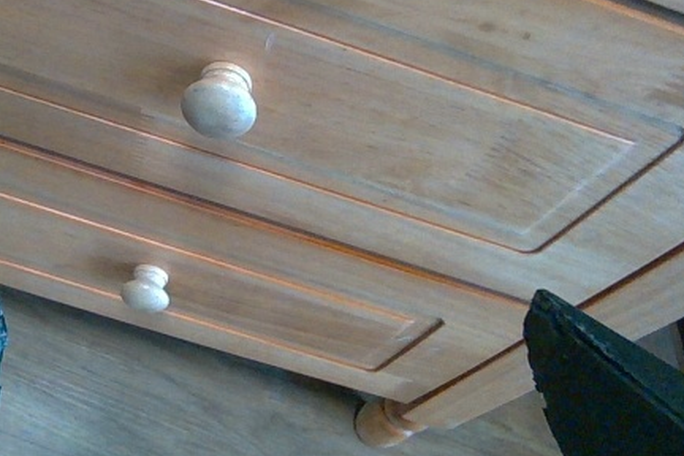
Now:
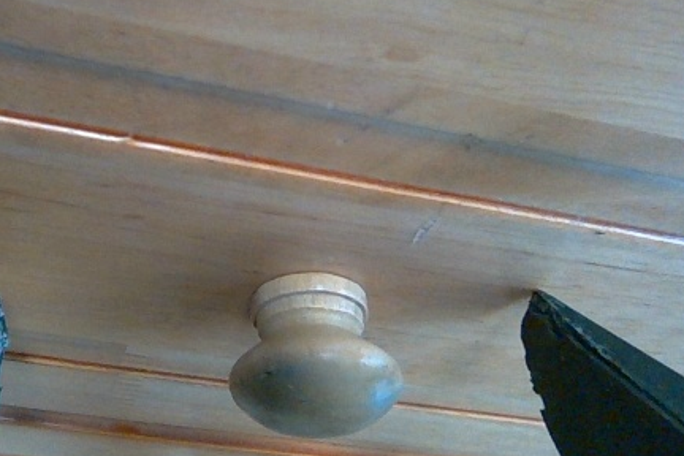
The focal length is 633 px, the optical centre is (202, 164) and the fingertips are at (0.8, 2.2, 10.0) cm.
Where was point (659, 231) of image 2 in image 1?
[372, 52]
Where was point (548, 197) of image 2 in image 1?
[319, 27]
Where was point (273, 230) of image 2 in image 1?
[206, 34]
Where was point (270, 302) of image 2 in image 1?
[205, 73]
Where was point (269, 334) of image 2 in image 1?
[200, 80]
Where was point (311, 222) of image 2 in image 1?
[221, 30]
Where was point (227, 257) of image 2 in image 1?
[187, 48]
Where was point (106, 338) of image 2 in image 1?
[132, 99]
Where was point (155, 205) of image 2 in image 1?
[157, 14]
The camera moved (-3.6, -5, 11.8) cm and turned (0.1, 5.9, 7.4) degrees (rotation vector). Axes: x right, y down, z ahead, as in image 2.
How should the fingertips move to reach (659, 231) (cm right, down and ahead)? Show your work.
Same point in image 1: (372, 52)
Lens distortion: small
Corrected for the turn = (372, 52) rotated by (-0.1, -5.9, -7.4) degrees = (289, 39)
Shift in x = 289 - 659 = -370 px
Pixels from centre = 289 - 202 = 87 px
Depth = (focal length · move right - pixels from centre · move ahead) / shift = (633 · (-3.6) - 87 · 11.8) / (-370) = (-2278.8 - 1026.6) / (-370) = -3305.4 / (-370) = 8.9 cm
Right of the camera = (x - centre x) · depth / focal length = (659 - 202) · 8.9 / 633 = 6.4 cm
Down from the camera = (y - centre y) · depth / focal length = (231 - 164) · 8.9 / 633 = 0.9 cm
From the fingertips = (right, down, depth) - fingertips = (6.4, 0.9, 8.9) - (0.8, 2.2, 10.0) = (5.6, -1.3, -1.1) cm
Between the fingers? no
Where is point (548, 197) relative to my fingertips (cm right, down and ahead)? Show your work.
Same point in image 1: (319, 27)
Lens distortion: small
Corrected for the turn = (319, 27) rotated by (-0.1, -5.9, -7.4) degrees = (235, 20)
Shift in x = 235 - 548 = -313 px
Pixels from centre = 235 - 202 = 33 px
Depth = (focal length · move right - pixels from centre · move ahead) / shift = (633 · (-3.6) - 33 · 11.8) / (-313) = (-2278.8 - 389.4) / (-313) = -2668.2 / (-313) = 8.5 cm
Right of the camera = (x - centre x) · depth / focal length = (548 - 202) · 8.5 / 633 = 4.6 cm
Down from the camera = (y - centre y) · depth / focal length = (197 - 164) · 8.5 / 633 = 0.4 cm
From the fingertips = (right, down, depth) - fingertips = (4.6, 0.4, 8.5) - (0.8, 2.2, 10.0) = (3.8, -1.8, -1.5) cm
Between the fingers? no
